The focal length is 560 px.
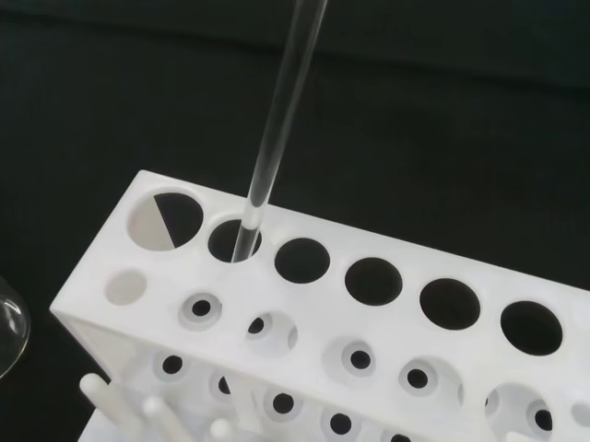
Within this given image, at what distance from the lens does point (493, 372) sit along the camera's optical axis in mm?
190

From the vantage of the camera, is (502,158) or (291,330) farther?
(502,158)

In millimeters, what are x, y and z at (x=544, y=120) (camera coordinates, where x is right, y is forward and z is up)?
(160, 370, 66)

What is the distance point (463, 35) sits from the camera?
1.379 ft

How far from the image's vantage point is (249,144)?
1.198 ft

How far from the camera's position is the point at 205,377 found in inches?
10.81

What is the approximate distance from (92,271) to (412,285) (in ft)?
0.396

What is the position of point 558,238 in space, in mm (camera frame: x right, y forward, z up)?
(146, 319, -9)

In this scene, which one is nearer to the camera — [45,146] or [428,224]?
[428,224]

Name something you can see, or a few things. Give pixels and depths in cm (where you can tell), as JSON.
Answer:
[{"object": "rack", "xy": [369, 321], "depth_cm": 20.1}, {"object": "rod", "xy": [277, 129]}]

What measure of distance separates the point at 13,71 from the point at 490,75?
34.0 centimetres

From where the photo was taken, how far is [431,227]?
0.325 meters

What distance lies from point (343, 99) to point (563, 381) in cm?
24.8

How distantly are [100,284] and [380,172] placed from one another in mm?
193

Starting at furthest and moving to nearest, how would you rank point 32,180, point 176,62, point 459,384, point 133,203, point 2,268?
point 176,62, point 32,180, point 2,268, point 133,203, point 459,384

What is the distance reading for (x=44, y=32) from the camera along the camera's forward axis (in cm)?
43.4

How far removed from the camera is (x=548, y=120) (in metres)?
0.370

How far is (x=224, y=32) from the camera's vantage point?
42.9cm
